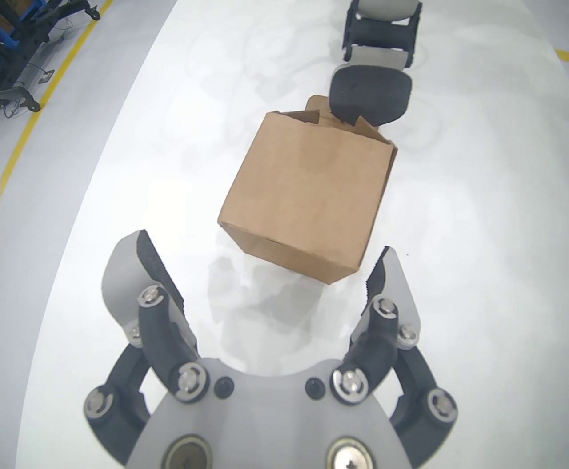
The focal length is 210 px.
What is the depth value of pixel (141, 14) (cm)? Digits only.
140.5
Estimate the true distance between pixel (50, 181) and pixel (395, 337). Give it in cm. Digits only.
162.9
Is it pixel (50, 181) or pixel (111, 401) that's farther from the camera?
pixel (50, 181)
